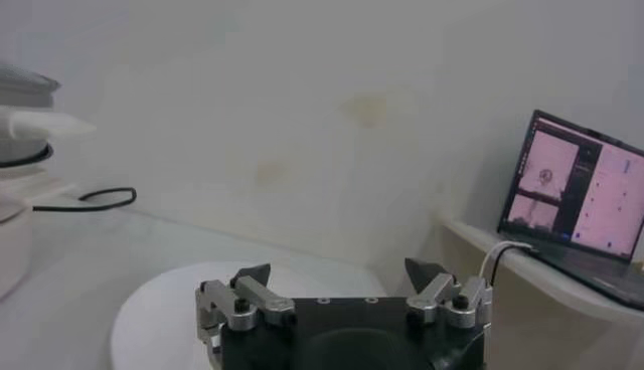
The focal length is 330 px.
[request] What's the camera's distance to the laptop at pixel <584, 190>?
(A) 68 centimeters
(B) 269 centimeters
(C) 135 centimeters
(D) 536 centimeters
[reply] (A)
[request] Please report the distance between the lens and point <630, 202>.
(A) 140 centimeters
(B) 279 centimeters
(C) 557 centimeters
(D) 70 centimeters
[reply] (D)
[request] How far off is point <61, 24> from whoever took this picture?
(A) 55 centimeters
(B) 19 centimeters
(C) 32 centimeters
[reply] (A)
